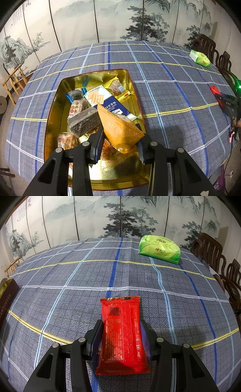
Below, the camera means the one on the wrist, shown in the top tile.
Is the open gold tin at <96, 73> more in the foreground than the dark brick-shaped bar at <84, 122>? -> no
How far does the camera sit from the blue cracker pack at <108, 101>? Answer in cm. Round it. -> 20 centimeters
Which sits closer to the camera, the orange snack packet at <116, 120> or the surface at <142, 34>, in this frame? -> the orange snack packet at <116, 120>
If I'm looking through this camera, how far away is the surface at <147, 120>? Answer in cm. Round it. -> 19 centimeters
Depth estimate for the surface at <66, 152>, please. Answer in cm. Round it. -> 7 centimeters
